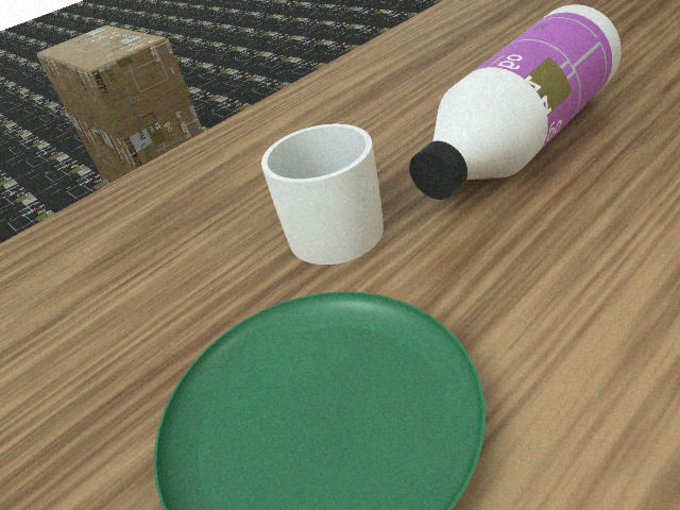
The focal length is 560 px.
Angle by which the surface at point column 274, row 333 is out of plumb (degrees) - 65 degrees
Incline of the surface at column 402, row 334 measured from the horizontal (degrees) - 23 degrees
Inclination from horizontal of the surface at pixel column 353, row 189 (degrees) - 90 degrees
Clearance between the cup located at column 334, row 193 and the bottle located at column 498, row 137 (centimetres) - 1.9 centimetres
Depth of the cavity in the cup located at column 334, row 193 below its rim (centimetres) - 5.4 centimetres
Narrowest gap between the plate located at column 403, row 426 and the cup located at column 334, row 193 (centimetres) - 3.6 centimetres
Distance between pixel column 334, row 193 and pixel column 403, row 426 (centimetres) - 12.1 centimetres
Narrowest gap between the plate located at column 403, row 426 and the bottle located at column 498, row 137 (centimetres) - 7.5 centimetres
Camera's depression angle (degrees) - 38 degrees
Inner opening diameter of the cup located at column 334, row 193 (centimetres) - 5.5 centimetres
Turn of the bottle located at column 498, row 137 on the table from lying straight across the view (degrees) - 48 degrees
